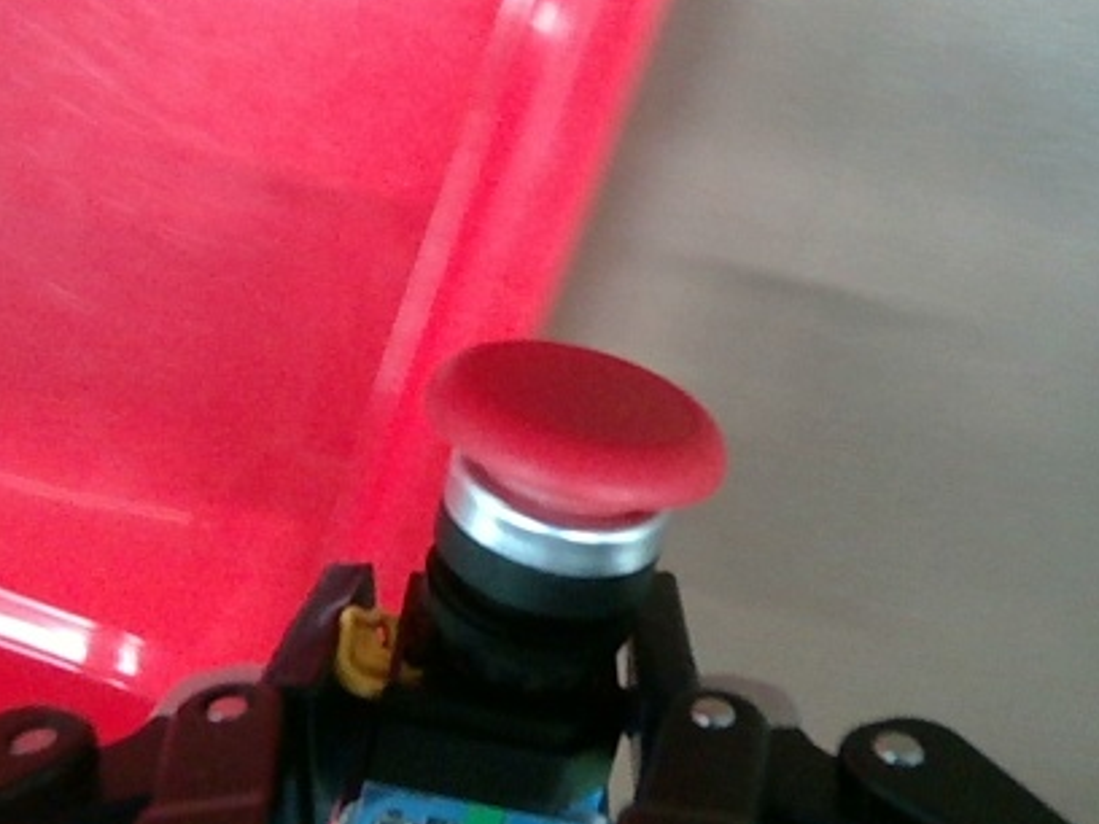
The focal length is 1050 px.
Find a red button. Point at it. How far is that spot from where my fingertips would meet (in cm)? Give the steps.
Where the fingertips would meet: pixel (498, 667), depth ≈ 16.4 cm
Red button: pixel (588, 437), depth ≈ 12.9 cm
Forward = object depth - fingertip depth = 12.9 - 16.4 = -3.5 cm
Right of the fingertips ≈ 1.3 cm
Down from the fingertips ≈ -4.2 cm
Straight-line distance = √(forward² + right² + down²) = √((-3.5)² + 1.3² + (-4.2)²) = 5.6 cm
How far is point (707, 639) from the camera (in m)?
0.253
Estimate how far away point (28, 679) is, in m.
0.257
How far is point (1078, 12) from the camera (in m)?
0.205
